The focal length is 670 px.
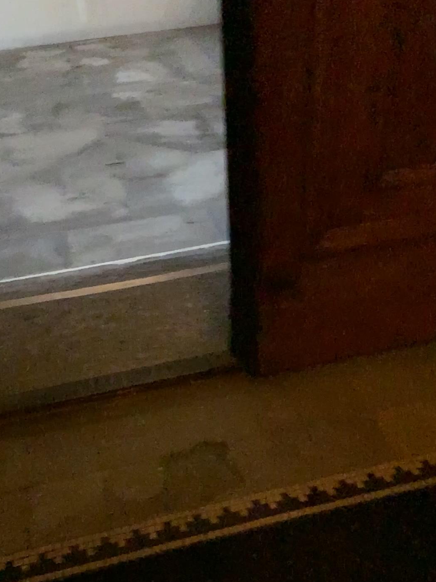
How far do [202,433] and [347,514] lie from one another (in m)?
0.48

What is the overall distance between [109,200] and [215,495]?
3.58 m

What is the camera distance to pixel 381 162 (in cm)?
182

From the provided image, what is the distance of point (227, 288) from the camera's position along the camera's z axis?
2249mm

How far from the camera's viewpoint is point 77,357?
86.7 inches

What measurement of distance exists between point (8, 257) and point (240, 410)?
9.04 feet

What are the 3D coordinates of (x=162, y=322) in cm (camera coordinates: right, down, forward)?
(-20, 11, 236)

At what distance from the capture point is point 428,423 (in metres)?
1.94

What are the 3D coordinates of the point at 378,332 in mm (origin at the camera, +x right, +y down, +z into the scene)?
(513, 133, 2130)

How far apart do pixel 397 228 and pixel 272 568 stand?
1.00 m

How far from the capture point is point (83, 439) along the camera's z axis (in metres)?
1.94

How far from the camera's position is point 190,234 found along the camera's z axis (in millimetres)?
4394

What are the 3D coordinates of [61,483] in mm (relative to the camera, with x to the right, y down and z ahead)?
(-429, 527, 1799)

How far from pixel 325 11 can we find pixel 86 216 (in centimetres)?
346

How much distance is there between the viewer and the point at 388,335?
2.15 meters

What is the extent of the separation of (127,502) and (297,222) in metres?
0.88

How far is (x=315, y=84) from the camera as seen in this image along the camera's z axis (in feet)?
5.41

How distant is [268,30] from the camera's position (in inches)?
61.1
